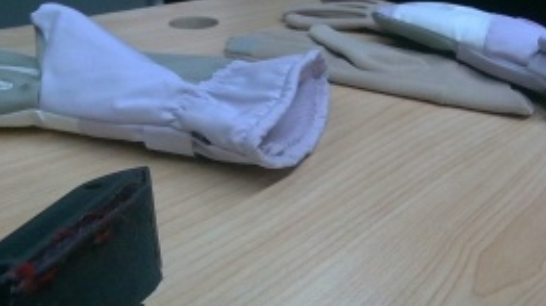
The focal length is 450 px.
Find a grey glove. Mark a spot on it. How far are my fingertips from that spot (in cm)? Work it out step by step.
Where the fingertips would meet: at (374, 201), depth ≈ 11.4 cm
Grey glove: at (376, 67), depth ≈ 34.3 cm
Ahead = object depth - fingertip depth = 34.3 - 11.4 = 22.9 cm
Right of the fingertips ≈ 2.1 cm
Down from the fingertips ≈ -8.6 cm
Straight-line distance = sqrt(ahead^2 + right^2 + down^2) = sqrt(22.9^2 + 2.1^2 + (-8.6)^2) = 24.6 cm
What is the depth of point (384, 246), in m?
0.19
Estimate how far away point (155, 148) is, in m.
0.24
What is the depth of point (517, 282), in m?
0.18
